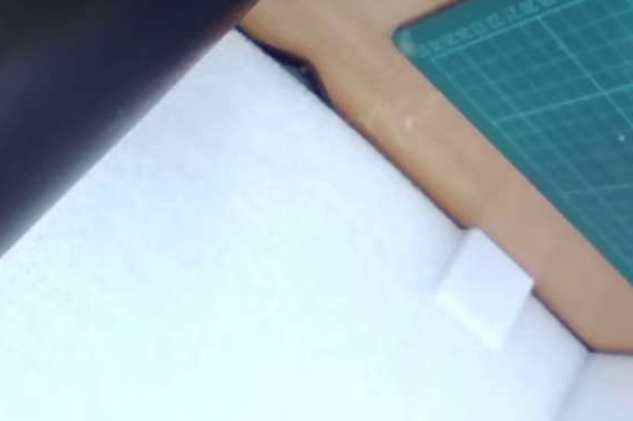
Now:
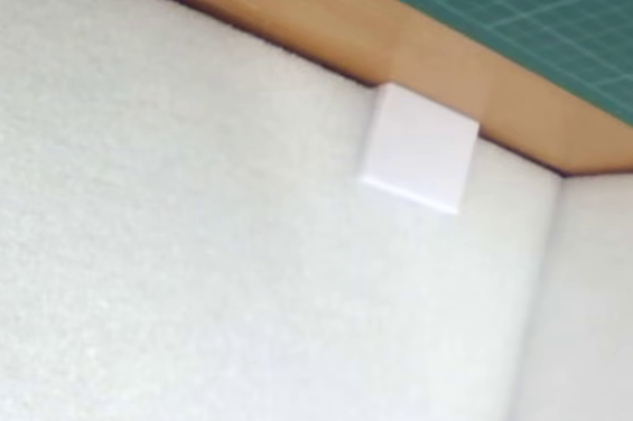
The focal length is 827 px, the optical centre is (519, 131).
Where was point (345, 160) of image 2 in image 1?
[428, 277]
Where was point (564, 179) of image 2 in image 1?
[589, 353]
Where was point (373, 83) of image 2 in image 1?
[465, 226]
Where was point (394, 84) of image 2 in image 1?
[480, 230]
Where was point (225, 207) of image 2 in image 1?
[337, 282]
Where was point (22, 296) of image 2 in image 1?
[188, 297]
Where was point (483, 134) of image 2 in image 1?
[535, 292]
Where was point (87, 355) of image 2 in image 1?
[212, 357]
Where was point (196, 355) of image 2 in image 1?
[281, 387]
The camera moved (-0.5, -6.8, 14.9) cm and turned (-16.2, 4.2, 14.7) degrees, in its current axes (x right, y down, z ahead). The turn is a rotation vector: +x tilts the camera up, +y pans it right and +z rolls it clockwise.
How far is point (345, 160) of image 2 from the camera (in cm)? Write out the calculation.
Same point in image 1: (428, 277)
Lens distortion: small
Corrected for the turn = (428, 277) rotated by (16.2, -4.2, -14.7) degrees = (378, 70)
Shift in y = 70 − 160 = -90 px
Pixels from centre = 70 − 131 = -61 px
Depth = (focal length × move down − pixels from centre × move ahead) ÷ shift = (827 × (-6.8) − (-61) × 14.9) ÷ (-90) = (-5623.6 − (-908.9)) ÷ (-90) = -4714.7 ÷ (-90) = 52.4 cm
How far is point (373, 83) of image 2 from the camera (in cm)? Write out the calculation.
Same point in image 1: (465, 226)
Lens distortion: small
Corrected for the turn = (465, 226) rotated by (16.2, -4.2, -14.7) degrees = (400, 12)
Shift in y = 12 − 83 = -71 px
Pixels from centre = 12 − 131 = -119 px
Depth = (focal length × move down − pixels from centre × move ahead) ÷ shift = (827 × (-6.8) − (-119) × 14.9) ÷ (-71) = (-5623.6 − (-1773.1)) ÷ (-71) = -3850.5 ÷ (-71) = 54.2 cm
